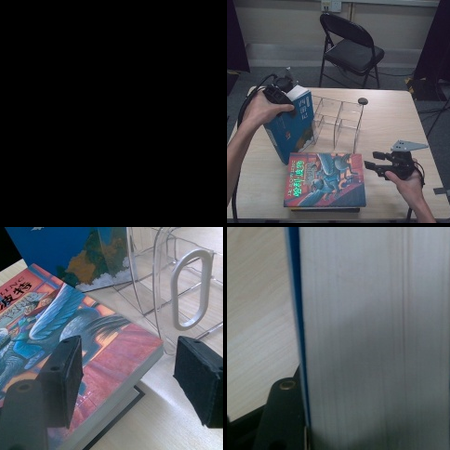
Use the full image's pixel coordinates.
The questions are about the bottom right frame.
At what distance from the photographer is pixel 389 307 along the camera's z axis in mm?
56

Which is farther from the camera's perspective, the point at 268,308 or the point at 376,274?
the point at 268,308

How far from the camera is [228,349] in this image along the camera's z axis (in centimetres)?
28.3

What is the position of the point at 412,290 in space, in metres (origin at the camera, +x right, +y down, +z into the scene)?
(0.020, -0.013, 0.055)

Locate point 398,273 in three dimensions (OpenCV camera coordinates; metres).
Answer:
(0.017, -0.018, 0.055)

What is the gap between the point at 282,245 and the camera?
287mm

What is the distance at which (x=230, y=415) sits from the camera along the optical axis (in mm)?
286

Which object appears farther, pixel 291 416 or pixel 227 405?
pixel 227 405

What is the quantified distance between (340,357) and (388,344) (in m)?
0.01

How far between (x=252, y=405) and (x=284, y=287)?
17.3 cm

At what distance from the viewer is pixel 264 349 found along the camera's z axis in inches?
11.21

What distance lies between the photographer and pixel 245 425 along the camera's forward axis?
6.8 cm

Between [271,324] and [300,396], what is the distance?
0.23 meters

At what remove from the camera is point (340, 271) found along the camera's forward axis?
2.21 inches

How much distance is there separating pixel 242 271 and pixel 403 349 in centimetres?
29.0

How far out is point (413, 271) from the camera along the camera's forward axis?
0.05m

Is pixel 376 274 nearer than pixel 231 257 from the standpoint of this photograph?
Yes
